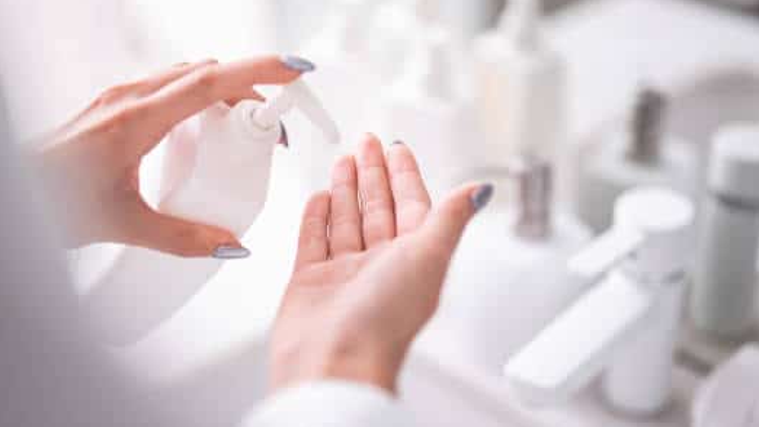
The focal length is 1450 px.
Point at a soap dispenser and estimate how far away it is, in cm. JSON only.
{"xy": [199, 195], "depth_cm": 88.1}
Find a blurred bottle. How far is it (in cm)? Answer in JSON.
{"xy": [512, 267], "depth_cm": 104.0}
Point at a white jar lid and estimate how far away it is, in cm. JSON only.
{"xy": [742, 161], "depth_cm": 104.6}
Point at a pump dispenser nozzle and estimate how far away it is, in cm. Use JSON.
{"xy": [301, 103], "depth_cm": 88.9}
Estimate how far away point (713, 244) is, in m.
1.108
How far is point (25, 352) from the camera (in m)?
0.721
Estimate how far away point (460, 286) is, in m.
1.092
